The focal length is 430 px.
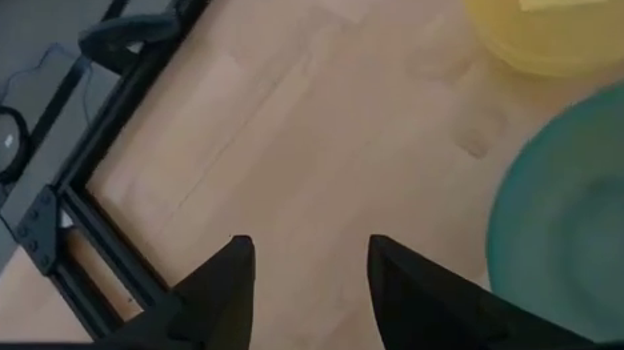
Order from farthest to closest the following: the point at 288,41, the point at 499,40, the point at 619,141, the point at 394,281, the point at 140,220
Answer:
1. the point at 140,220
2. the point at 288,41
3. the point at 499,40
4. the point at 619,141
5. the point at 394,281

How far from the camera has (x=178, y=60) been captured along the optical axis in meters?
0.378

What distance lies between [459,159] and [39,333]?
15.88 inches

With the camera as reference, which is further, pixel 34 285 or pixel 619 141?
pixel 34 285

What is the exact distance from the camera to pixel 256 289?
0.327m

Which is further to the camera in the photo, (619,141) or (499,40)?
(499,40)

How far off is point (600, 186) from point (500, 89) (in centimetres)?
8.1

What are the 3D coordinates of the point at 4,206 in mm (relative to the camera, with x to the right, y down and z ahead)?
(-1115, 116, 1466)

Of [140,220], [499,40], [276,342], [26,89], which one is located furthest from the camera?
[26,89]

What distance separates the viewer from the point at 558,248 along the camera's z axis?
263 millimetres

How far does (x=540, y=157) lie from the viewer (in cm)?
27.3

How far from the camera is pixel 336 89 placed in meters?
0.326

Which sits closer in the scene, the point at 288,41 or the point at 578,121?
the point at 578,121

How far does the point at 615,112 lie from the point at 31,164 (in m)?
1.669

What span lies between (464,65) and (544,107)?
56 mm

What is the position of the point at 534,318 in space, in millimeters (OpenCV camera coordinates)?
(34, 22, 68)

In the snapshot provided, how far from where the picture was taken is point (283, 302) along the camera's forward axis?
0.319 meters

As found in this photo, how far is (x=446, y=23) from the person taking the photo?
0.306m

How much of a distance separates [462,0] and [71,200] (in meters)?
0.359

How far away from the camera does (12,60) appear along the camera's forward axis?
1.551 m

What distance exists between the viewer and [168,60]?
1.246 ft

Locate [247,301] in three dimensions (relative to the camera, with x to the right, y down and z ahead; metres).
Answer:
(-0.014, 0.026, 0.088)

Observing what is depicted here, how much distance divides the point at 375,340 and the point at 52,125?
4.971 feet
